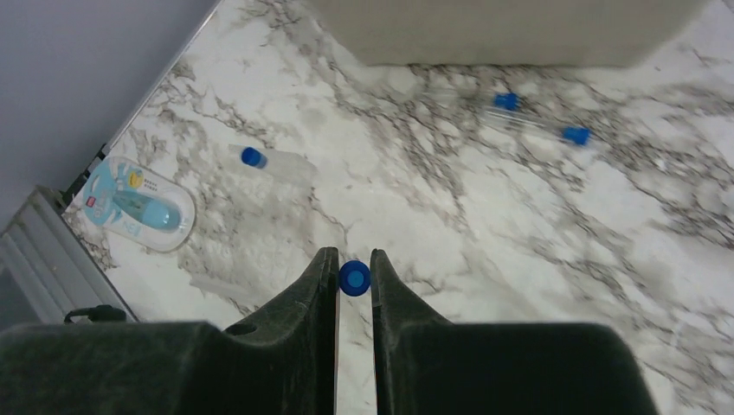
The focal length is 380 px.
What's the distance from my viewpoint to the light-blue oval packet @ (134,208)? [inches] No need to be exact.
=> approximately 15 in
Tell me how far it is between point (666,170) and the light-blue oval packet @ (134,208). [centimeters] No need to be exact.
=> approximately 48 cm
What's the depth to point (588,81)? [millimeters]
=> approximately 297 mm
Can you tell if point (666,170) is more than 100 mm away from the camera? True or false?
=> true
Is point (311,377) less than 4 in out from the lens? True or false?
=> true
